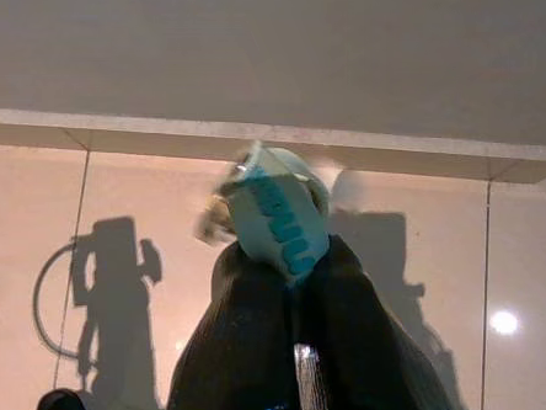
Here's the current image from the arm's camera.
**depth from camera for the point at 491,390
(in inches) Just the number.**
24.6

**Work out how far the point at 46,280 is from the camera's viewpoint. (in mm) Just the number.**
666

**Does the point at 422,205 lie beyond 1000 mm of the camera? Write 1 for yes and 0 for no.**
0

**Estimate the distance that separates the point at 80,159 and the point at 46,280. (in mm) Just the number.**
175

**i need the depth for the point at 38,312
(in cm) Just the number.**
65.8

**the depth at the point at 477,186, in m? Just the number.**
0.665

